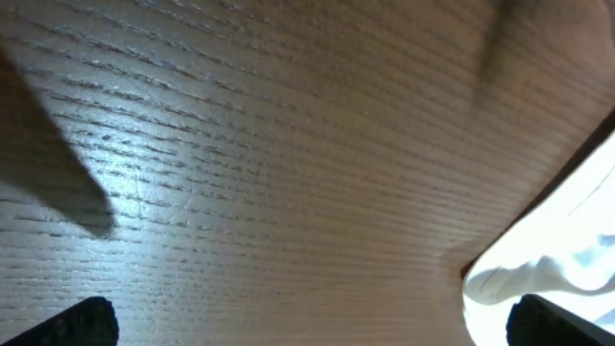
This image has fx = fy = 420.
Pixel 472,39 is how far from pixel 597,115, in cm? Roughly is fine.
roughly 7 centimetres
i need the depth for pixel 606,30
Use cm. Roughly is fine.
The depth is 12 centimetres.
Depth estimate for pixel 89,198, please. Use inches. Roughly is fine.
4 inches, roughly.
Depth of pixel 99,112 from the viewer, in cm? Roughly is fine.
Maybe 8 centimetres.
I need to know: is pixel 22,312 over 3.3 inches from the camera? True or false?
True
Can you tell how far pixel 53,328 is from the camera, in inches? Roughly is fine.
Roughly 3 inches.
